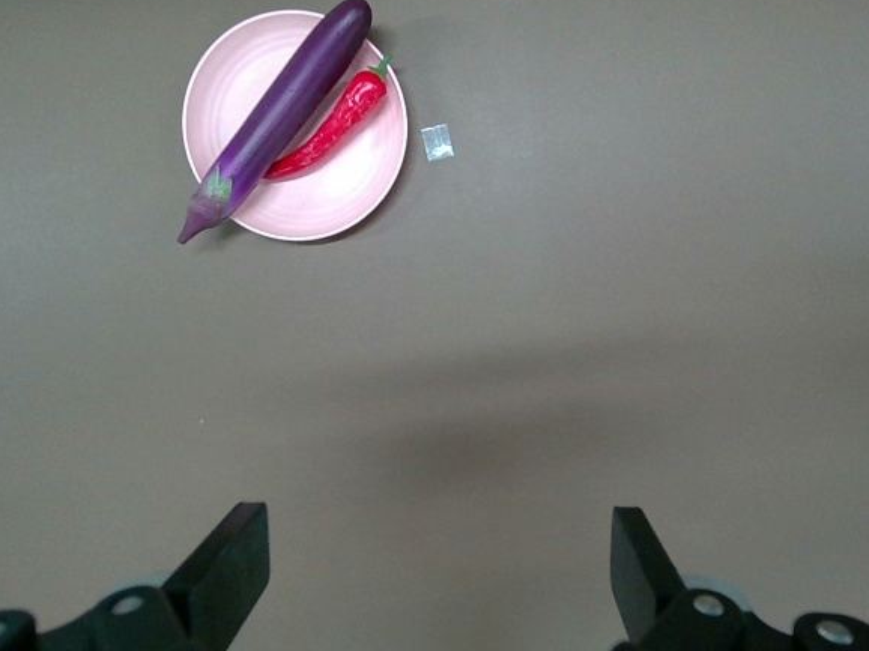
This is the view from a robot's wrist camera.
For a straight-on approach to the red chili pepper at (363, 95), what lateral and vertical repositioning does the gripper need first?
left 9.0 centimetres; up 20.4 centimetres
To point the jaws dead-on at the pink plate at (316, 206), how much should they move horizontally and vertically in the gripper's own frame?
left 13.9 centimetres; up 11.2 centimetres
Estimate the distance between the fingertips and the purple eggplant at (330, 48).
42.5 centimetres
Moving forward 64 centimetres along where it's aimed, does the hand stay short of the red chili pepper at (363, 95)?
no
Forward distance along the gripper's axis, fingertips to the pink plate at (316, 206)?
37.7 centimetres
